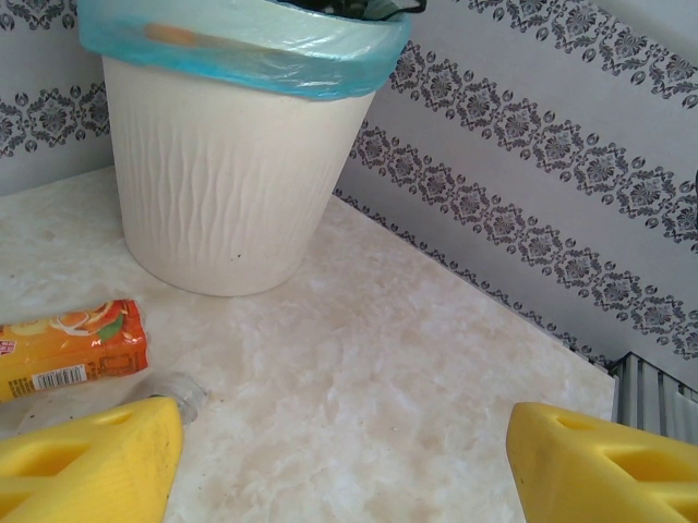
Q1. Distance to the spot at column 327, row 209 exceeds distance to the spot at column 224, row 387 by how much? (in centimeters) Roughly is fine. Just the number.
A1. 26

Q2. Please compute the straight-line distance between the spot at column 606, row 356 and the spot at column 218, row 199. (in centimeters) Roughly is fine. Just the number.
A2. 61

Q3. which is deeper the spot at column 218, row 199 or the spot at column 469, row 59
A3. spot at column 469, row 59

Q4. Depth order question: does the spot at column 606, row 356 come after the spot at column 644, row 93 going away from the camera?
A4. yes

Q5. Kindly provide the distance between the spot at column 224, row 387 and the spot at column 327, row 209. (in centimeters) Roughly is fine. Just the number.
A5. 34

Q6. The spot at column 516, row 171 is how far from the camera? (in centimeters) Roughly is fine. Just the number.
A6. 60

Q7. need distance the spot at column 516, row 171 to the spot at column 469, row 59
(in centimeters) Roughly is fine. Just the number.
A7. 16

